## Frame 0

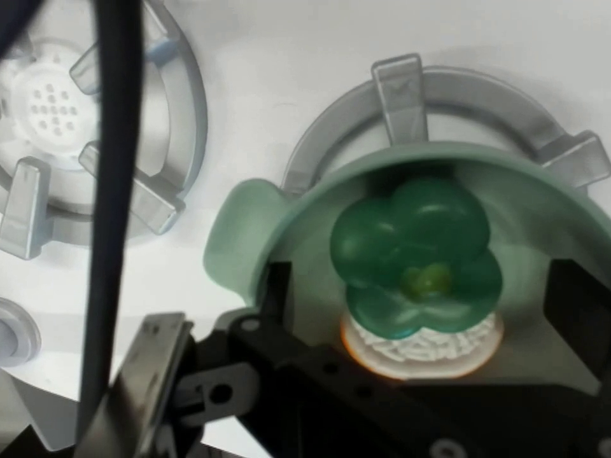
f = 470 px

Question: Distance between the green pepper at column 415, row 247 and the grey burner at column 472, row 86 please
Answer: about 8.2 cm

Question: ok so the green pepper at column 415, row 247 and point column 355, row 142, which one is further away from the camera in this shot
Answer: point column 355, row 142

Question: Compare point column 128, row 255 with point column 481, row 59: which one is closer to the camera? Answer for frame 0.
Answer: point column 481, row 59

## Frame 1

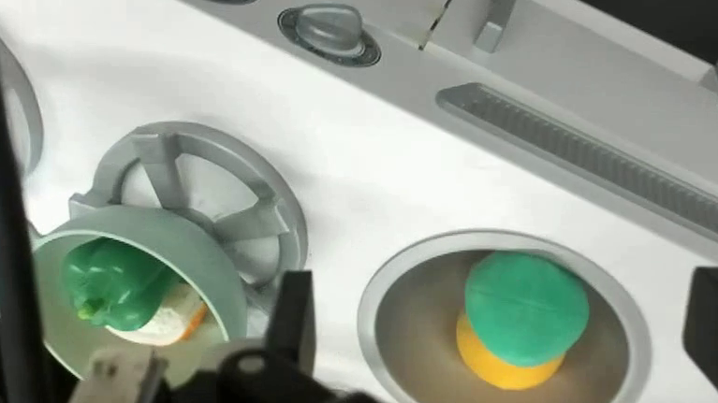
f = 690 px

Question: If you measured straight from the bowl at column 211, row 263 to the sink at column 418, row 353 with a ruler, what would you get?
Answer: about 15.2 cm

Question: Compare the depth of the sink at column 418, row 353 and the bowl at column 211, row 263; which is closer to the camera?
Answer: the bowl

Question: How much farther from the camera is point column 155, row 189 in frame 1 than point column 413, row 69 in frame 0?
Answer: 20.6 cm

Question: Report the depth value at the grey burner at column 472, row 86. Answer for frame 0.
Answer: about 17.7 cm

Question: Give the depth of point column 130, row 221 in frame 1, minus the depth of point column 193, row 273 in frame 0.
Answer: 9.3 cm

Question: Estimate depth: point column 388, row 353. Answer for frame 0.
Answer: about 15.9 cm

